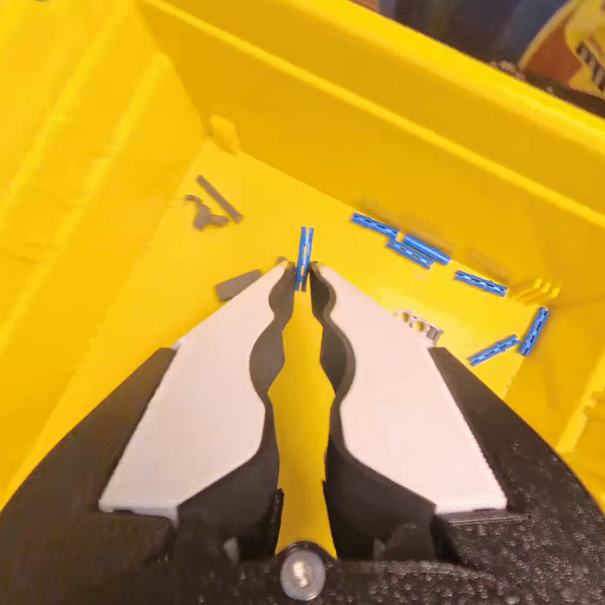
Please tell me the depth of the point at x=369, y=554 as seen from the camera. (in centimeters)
18.1 centimeters.

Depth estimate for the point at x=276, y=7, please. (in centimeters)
10.8 centimeters.

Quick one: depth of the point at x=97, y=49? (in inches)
5.3 inches.

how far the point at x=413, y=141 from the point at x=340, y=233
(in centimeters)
7.7 centimeters.

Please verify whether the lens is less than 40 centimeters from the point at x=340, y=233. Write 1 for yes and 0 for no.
1

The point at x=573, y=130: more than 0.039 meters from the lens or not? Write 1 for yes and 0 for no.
1

